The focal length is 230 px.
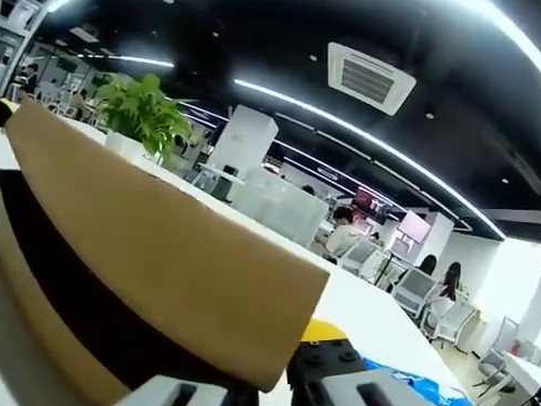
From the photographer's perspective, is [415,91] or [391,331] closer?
[391,331]

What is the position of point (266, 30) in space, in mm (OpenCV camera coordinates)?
(-46, -2086, 2196)

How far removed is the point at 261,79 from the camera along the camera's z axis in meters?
3.505

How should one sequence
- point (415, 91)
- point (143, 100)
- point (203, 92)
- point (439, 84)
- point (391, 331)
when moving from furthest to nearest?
point (203, 92)
point (415, 91)
point (439, 84)
point (143, 100)
point (391, 331)

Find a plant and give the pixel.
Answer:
[145, 116]

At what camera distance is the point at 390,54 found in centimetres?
169.3

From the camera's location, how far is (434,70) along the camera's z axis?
1.526 meters

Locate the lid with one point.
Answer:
(151, 264)

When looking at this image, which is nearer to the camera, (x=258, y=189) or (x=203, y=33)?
(x=258, y=189)

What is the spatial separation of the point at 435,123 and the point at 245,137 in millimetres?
4134

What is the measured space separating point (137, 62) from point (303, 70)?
410.5 centimetres

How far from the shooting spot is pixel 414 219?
297.2 cm

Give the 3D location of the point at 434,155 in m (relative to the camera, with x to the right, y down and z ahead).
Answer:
(2.586, -0.774, 2.911)

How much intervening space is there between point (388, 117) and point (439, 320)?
8.818ft

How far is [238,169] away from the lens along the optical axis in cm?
535.7

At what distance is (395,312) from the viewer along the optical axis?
68.7 centimetres

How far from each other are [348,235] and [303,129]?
331.7cm

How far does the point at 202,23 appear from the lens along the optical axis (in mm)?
2388

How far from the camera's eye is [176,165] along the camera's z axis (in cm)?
486.2
